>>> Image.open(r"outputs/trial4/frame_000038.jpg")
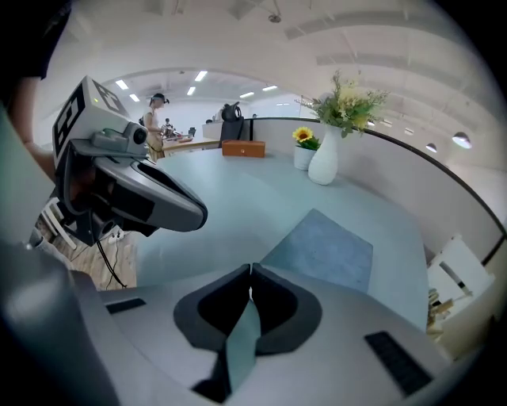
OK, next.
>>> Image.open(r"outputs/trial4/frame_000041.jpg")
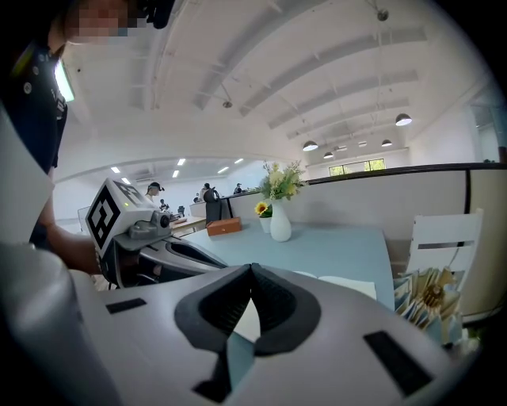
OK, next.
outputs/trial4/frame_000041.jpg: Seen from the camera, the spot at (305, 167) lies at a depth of 5.55 m.
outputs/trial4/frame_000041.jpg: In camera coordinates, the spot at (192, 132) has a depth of 2.55 m.
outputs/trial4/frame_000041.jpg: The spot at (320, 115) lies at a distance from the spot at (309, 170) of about 2.59 m.
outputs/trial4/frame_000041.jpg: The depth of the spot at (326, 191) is 0.60 m.
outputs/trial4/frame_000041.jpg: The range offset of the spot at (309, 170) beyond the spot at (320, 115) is 2.08 m.
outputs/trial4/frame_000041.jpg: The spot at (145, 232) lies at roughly 0.11 m from the camera.
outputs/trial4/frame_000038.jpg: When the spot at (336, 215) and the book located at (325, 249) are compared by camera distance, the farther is the spot at (336, 215).
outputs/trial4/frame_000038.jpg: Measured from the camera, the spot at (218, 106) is 4.01 m away.
